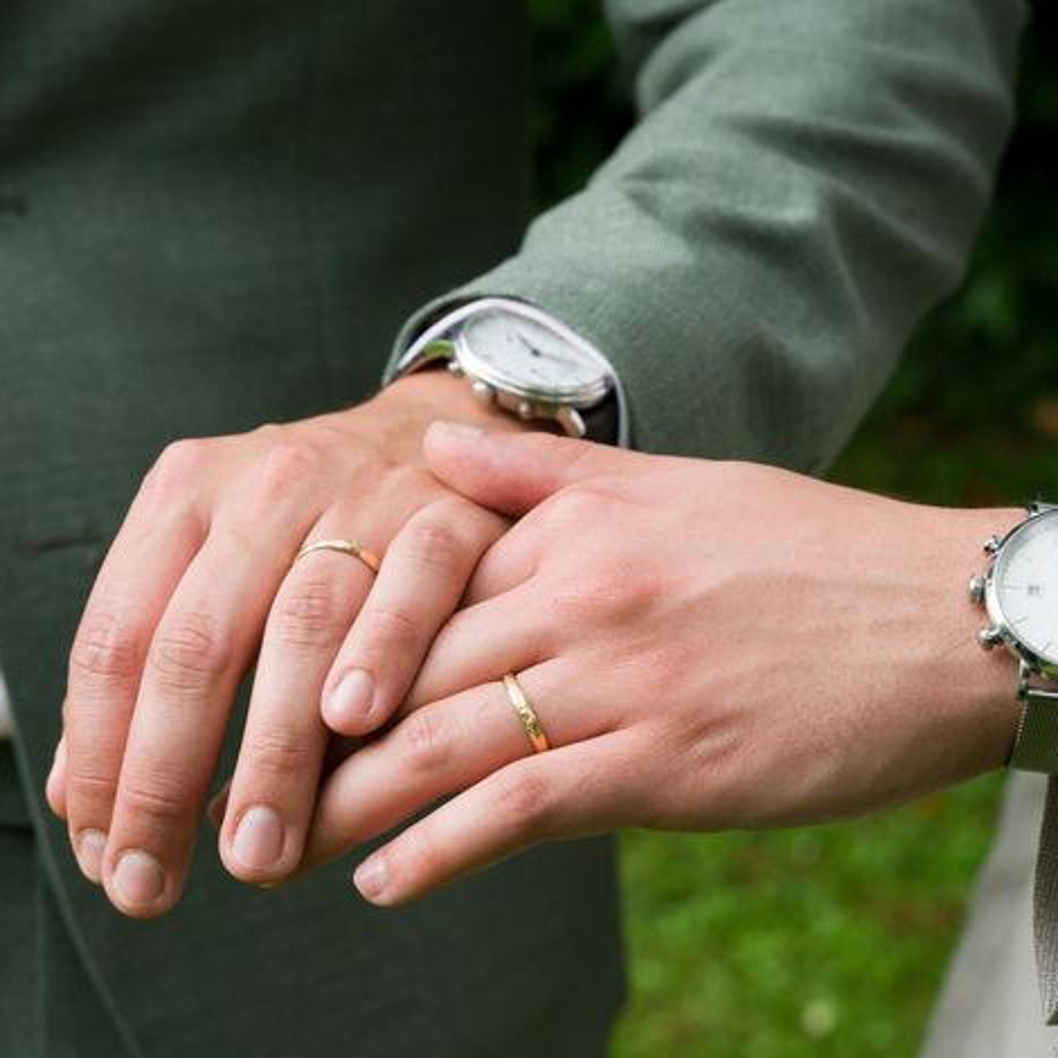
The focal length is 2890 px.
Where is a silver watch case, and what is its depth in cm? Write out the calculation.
Position in the image: (505, 381)
Edge pixels: (419, 343), (604, 399)
Apparent size = √((604 − 419)² + (399 − 343)²) = 193 px
Physical size ≈ 4.5 cm
Depth = focal length × physical size ÷ apparent size = 2890 × 4.5 ÷ 193 = 67.4 cm
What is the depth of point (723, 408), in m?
0.695
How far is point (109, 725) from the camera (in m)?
0.633
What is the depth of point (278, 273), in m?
0.782
